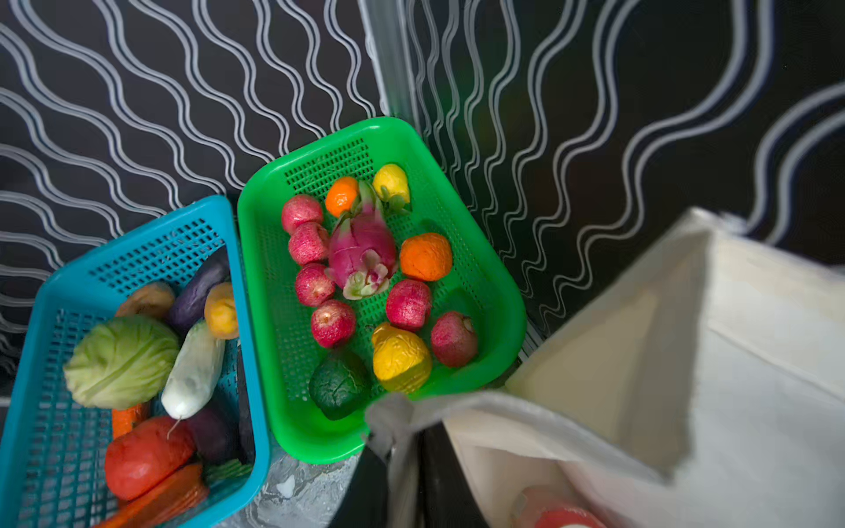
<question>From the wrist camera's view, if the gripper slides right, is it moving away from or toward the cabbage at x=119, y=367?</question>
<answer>away from</answer>
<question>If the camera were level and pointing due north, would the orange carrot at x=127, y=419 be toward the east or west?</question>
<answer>west</answer>
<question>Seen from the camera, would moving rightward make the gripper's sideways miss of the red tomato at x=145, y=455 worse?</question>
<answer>yes</answer>
